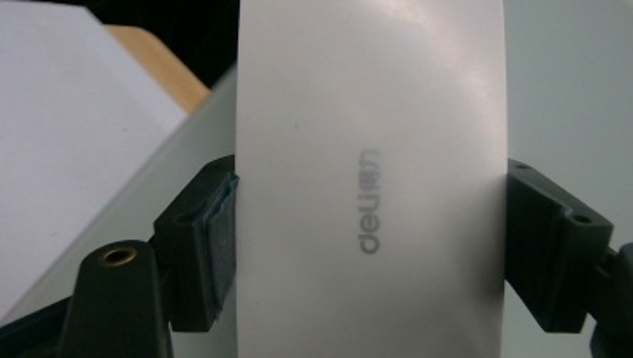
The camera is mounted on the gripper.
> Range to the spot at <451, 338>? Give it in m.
about 0.086 meters
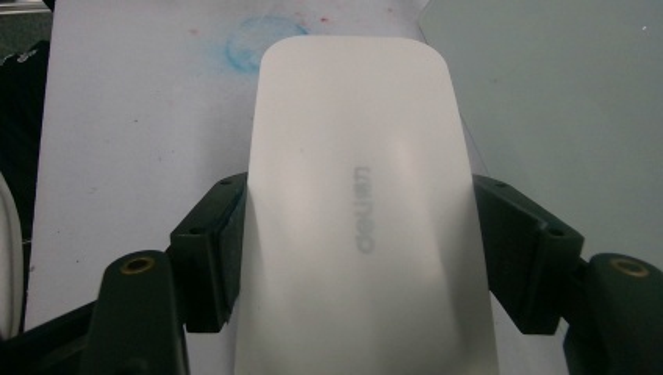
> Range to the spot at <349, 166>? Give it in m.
about 0.089 meters
